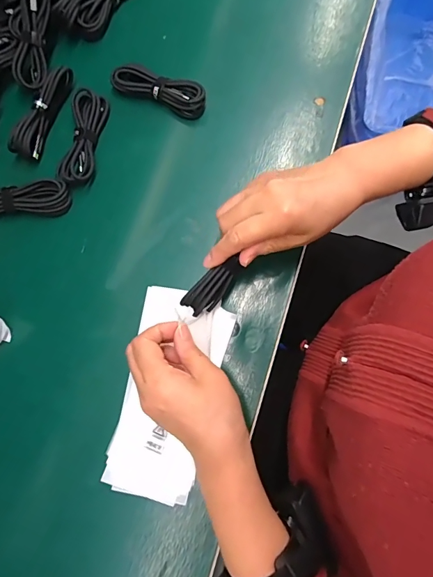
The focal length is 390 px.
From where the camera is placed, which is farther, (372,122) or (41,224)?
(372,122)

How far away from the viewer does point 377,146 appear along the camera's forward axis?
34.0cm

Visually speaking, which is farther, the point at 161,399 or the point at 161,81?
the point at 161,81

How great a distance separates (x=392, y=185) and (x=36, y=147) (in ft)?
1.185

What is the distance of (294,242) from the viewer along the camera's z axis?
1.073ft

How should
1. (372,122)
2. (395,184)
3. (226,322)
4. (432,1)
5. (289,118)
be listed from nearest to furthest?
(395,184) < (226,322) < (289,118) < (372,122) < (432,1)

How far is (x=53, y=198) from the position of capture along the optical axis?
0.403 meters

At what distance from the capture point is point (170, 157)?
0.423 metres

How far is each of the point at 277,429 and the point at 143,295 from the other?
220 mm

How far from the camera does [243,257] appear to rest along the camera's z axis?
32.6 centimetres

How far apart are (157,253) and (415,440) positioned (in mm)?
280

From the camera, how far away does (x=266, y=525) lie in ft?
0.969

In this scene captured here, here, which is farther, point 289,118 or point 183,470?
point 289,118

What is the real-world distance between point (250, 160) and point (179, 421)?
274mm

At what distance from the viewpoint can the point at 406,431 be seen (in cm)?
20.7

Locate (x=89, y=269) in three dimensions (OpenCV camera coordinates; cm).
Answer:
(-13.1, -2.0, 40.2)

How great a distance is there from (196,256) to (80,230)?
0.126 meters

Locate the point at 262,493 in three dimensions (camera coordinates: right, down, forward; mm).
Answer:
(34, 153, 303)

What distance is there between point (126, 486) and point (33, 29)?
0.473m

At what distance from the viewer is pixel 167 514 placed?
356mm

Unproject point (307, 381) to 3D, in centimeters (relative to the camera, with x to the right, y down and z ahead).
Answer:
(8.7, 8.8, 38.0)

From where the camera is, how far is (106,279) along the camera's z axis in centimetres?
39.9

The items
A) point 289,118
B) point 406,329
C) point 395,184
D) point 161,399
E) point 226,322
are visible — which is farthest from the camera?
point 289,118
